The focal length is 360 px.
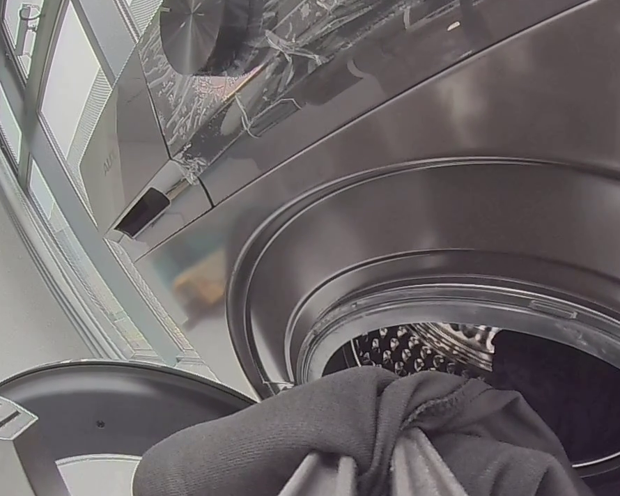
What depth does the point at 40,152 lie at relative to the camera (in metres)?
2.210

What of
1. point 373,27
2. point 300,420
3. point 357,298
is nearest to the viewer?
point 300,420

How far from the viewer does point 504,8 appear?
8.9 centimetres

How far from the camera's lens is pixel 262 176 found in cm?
19.0

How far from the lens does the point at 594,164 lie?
9.9cm

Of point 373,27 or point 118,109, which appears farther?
point 118,109

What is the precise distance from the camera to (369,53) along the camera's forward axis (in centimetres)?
12.2

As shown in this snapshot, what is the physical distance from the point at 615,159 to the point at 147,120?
0.253 metres

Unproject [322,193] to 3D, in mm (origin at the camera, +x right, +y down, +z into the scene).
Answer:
(6, -27, 178)

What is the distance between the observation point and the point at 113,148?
0.274 meters

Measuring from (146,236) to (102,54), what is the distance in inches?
47.46

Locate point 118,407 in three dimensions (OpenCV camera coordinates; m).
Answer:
(-0.168, 0.137, 0.285)

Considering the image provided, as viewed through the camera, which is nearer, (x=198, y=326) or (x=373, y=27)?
(x=373, y=27)

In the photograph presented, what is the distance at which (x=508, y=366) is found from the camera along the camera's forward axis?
1.251ft

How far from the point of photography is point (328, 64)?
0.132m

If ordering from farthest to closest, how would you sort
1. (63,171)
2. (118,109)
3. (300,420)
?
1. (63,171)
2. (118,109)
3. (300,420)

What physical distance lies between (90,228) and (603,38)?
270.1 cm

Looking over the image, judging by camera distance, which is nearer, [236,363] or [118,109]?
[118,109]

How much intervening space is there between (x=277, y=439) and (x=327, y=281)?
0.147 metres

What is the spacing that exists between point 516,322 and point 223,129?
0.176 m

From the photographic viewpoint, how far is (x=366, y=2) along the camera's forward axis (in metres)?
0.108

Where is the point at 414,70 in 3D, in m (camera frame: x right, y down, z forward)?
(0.036, -0.064, 0.117)

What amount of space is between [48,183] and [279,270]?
2695 millimetres
